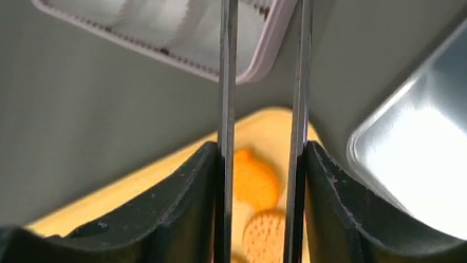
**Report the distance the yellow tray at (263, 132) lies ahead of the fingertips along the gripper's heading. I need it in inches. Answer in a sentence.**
In the gripper's forward direction, the gap from the tips to the yellow tray at (263, 132) measures 4.2 in.

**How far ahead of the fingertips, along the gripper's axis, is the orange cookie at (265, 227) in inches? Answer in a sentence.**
Along the tool axis, the orange cookie at (265, 227) sits beyond the tool tip by 1.8 in.

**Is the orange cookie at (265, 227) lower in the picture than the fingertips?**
Yes.

